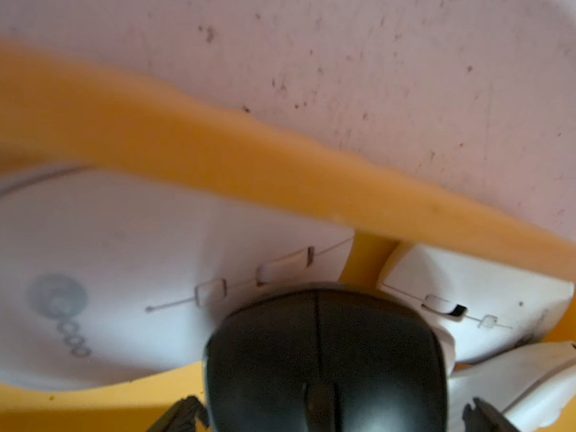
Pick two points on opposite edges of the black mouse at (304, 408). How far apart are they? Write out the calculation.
True span ≈ 5.9 cm
Edges: (208, 408), (446, 408)
Span in pixels = 446 - 208 = 238 px
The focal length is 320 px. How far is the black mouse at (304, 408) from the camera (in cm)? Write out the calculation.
Distance from the camera = focal length * true span / span in pixels = 320 * 5.9 / 238 = 7.9 cm
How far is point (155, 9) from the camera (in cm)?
7.0
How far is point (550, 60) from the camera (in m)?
0.110
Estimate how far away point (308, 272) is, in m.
0.088
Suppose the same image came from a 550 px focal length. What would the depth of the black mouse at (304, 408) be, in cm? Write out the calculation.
Distance from the camera = focal length * true span / span in pixels = 550 * 5.9 / 238 = 13.6 cm
